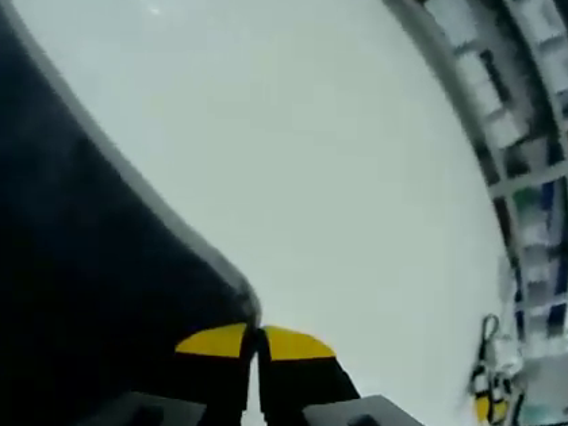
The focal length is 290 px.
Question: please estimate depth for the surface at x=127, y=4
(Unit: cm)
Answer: 13.6

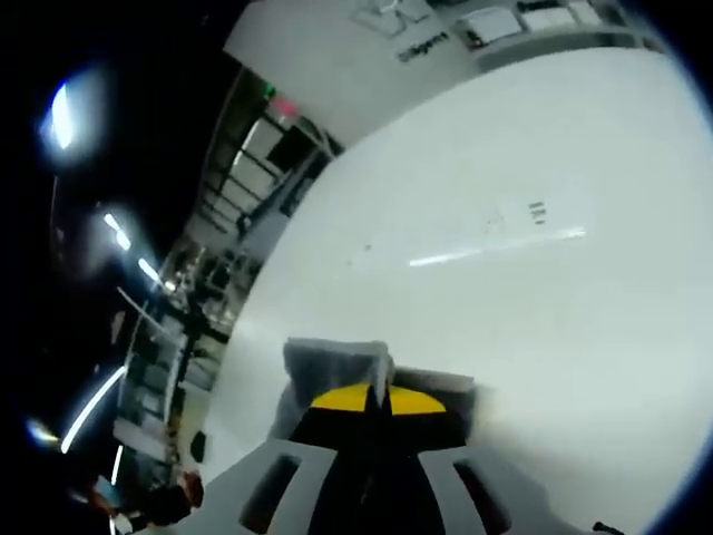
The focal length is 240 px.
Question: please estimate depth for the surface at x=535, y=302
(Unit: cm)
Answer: 12.4

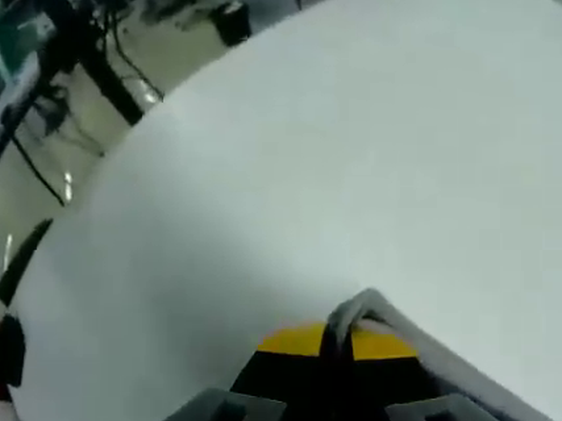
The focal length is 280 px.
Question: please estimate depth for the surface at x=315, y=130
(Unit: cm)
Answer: 18.9

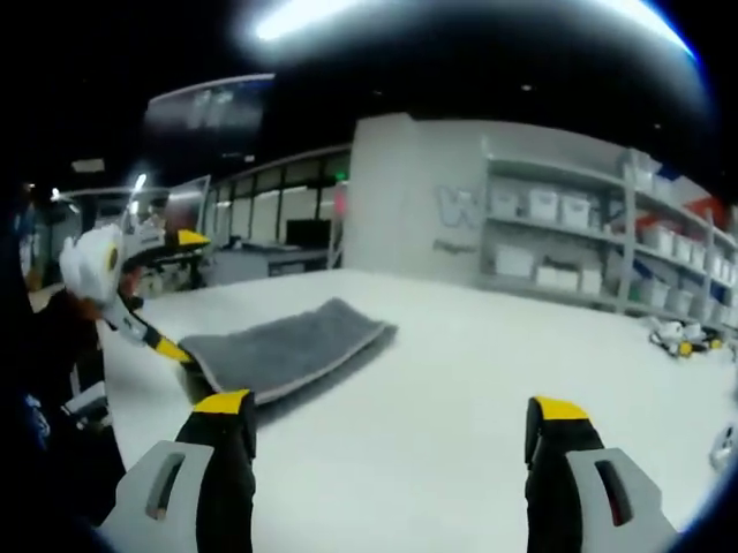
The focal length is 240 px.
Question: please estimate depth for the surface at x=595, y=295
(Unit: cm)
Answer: 170.4

